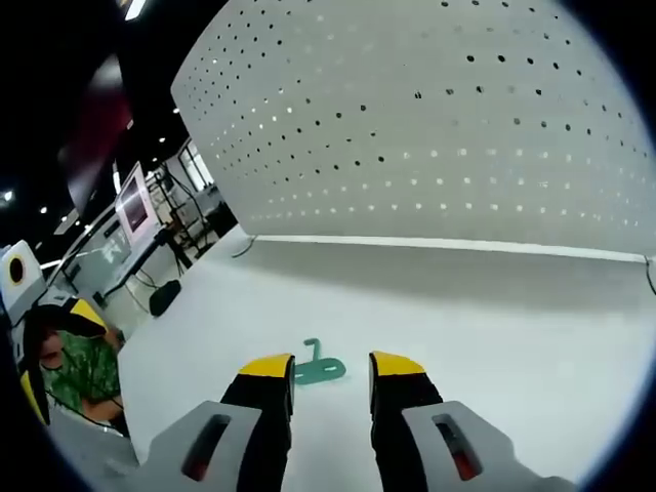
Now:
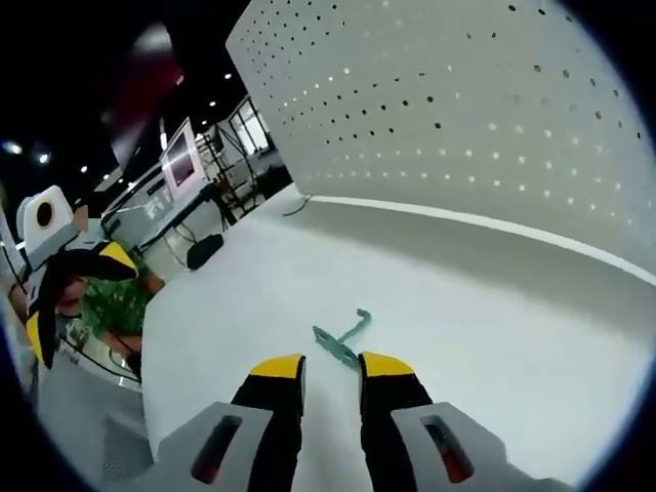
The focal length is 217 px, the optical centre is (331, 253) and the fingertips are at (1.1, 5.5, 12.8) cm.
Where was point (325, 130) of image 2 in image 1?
[266, 172]
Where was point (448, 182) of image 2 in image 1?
[394, 211]
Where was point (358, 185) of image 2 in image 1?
[301, 221]
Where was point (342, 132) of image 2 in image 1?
[284, 172]
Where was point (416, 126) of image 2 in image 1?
[360, 160]
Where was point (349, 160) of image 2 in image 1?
[291, 198]
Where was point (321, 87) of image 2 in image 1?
[260, 130]
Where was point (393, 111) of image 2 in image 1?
[336, 147]
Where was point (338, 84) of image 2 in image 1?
[280, 124]
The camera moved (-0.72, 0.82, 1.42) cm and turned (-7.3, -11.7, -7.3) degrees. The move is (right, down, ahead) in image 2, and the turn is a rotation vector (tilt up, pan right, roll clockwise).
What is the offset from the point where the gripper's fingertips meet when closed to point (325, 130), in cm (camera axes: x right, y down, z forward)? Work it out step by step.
Same point in image 1: (266, 172)
Lens distortion: too large to triangulate
Depth ≈ 25.1 cm
Right of the camera ≈ -0.8 cm
Down from the camera ≈ -16.0 cm
From the fingertips = (right, down, depth) - fingertips = (-0.8, -16.0, 25.1) - (1.1, 5.5, 12.8) = (-1.9, -21.5, 12.3) cm
Between the fingers? no
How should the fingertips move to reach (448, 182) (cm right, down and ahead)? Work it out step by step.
Same point in image 1: (394, 211)
Lens distortion: too large to triangulate
Depth ≈ 18.5 cm
Right of the camera ≈ 11.6 cm
Down from the camera ≈ -7.0 cm
From the fingertips = (right, down, depth) - fingertips = (11.6, -7.0, 18.5) - (1.1, 5.5, 12.8) = (10.5, -12.5, 5.7) cm
Between the fingers? no
